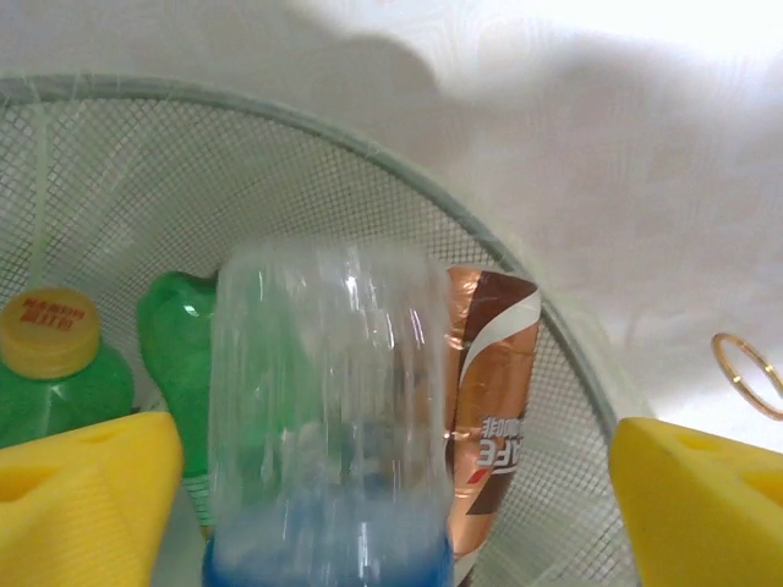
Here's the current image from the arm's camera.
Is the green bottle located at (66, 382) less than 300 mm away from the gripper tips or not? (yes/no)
yes
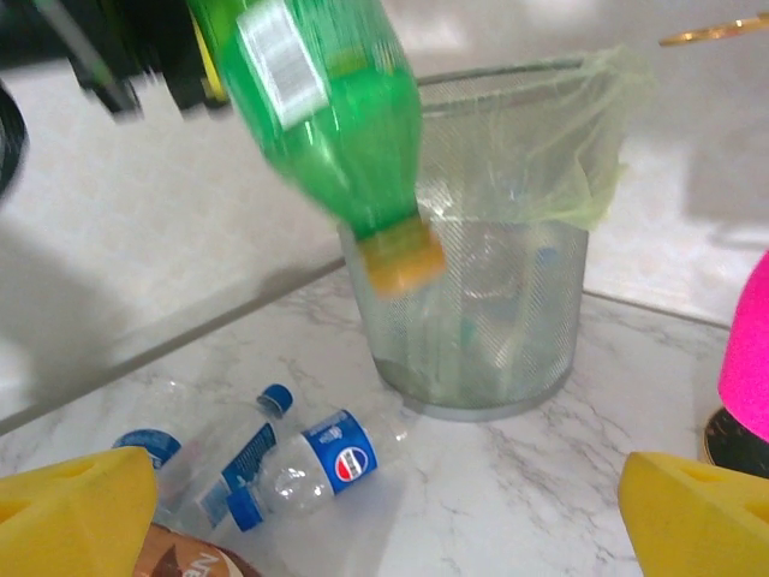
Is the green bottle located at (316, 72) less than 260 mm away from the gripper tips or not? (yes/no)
yes
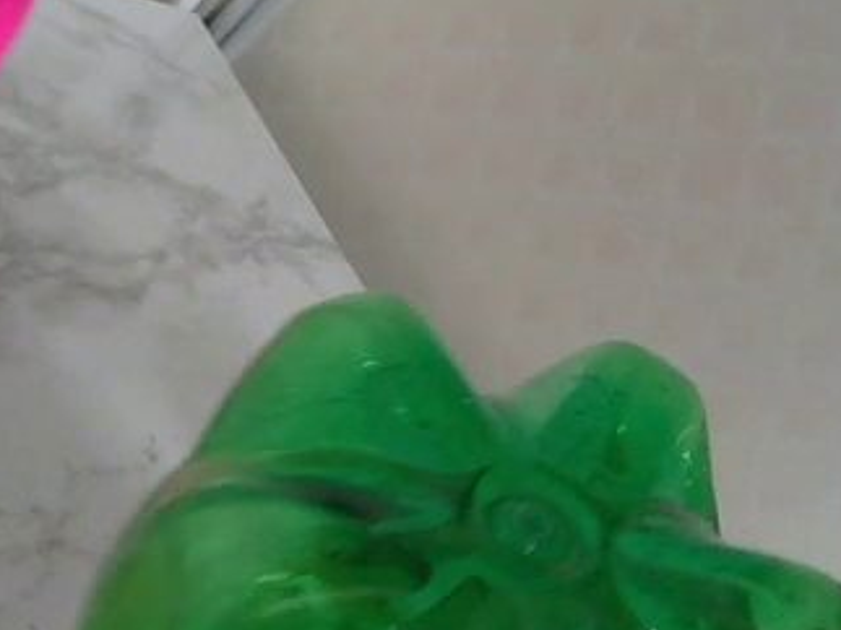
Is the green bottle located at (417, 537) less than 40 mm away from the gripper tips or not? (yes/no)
yes
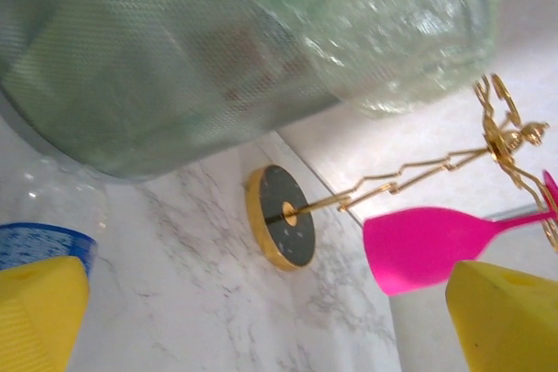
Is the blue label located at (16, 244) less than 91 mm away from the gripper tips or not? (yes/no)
no
